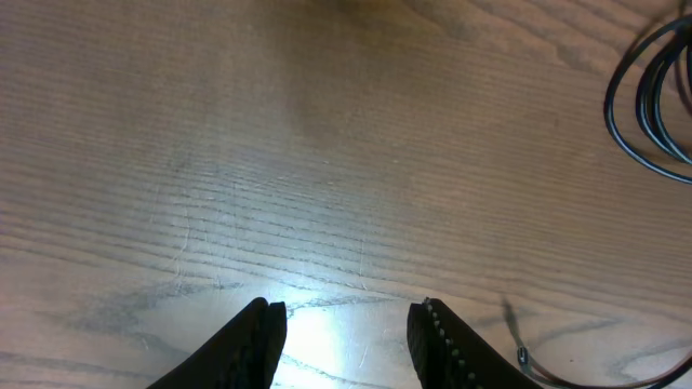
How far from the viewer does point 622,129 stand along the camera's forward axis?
9.90 inches

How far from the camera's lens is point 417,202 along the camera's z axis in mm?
242

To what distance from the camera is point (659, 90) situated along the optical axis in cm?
24.7

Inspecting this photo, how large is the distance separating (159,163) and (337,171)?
0.109m

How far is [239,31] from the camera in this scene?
20.3 centimetres

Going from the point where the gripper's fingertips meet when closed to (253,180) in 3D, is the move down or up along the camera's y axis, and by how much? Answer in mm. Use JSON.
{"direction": "up", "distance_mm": 43}

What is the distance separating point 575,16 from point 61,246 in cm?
36.1

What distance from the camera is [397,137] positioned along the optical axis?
230 mm

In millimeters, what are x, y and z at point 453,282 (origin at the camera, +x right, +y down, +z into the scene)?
(78, 65, 260)

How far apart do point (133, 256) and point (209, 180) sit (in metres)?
0.070

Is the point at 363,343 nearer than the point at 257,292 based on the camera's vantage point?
No

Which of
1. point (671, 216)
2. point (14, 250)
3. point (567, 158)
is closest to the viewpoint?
point (14, 250)

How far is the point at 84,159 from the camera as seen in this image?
0.206 m

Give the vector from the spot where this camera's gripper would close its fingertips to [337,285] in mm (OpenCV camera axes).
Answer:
(-7, 30, 152)

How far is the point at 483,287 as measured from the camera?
0.265m

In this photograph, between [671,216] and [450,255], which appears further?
[671,216]

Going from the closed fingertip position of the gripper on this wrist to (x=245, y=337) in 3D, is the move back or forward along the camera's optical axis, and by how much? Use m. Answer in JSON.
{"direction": "back", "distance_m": 0.021}

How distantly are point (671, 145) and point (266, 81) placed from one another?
0.964 feet

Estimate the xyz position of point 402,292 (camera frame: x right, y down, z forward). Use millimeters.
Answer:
(39, 71, 256)

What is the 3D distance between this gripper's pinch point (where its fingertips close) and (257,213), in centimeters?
14.6

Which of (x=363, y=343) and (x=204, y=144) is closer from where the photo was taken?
(x=204, y=144)

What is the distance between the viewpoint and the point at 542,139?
245 millimetres

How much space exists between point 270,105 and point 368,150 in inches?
2.64

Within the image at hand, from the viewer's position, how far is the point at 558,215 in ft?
0.853

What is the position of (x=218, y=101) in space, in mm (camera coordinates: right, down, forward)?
(-78, -56, 210)

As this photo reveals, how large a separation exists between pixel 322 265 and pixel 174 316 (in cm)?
10.5

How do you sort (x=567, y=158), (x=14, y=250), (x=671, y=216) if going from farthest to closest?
(x=671, y=216)
(x=567, y=158)
(x=14, y=250)
